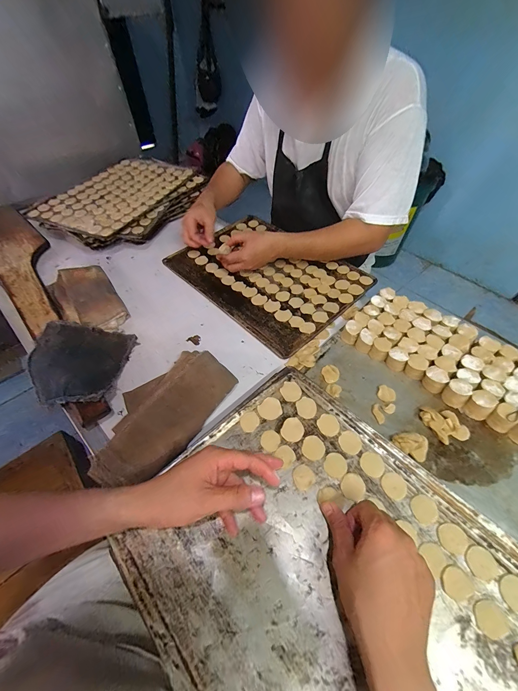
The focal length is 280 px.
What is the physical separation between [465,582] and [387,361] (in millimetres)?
321

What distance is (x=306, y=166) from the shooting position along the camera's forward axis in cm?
66.1

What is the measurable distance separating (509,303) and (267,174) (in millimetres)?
1871

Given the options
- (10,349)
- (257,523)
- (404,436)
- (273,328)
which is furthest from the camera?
(10,349)

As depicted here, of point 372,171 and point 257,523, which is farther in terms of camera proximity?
point 372,171

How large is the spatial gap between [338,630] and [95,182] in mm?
1196

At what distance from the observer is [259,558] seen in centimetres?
32.0

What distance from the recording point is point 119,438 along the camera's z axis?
16.23 inches

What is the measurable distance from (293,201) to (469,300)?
170.7 cm

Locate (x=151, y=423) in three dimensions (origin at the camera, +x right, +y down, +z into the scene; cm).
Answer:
(-16.8, 12.2, 43.0)

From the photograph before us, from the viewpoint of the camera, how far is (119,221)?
753 mm

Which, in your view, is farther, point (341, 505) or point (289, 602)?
point (341, 505)

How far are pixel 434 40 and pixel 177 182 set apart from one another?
1611 millimetres

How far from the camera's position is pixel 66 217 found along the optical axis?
0.771 metres

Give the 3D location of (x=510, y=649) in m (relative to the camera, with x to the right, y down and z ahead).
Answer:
(0.248, 0.299, 0.272)

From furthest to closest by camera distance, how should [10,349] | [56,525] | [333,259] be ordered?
[10,349] > [333,259] > [56,525]

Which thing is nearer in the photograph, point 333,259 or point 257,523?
point 257,523

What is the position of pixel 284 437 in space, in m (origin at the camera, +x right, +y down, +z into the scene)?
(0.038, 0.136, 0.408)

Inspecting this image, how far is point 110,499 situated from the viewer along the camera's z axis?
0.933 feet

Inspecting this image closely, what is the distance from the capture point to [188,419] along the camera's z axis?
1.446 feet

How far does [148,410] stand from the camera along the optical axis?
0.443 m

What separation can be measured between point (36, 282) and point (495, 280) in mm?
2371

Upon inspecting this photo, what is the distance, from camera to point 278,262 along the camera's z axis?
0.717 m
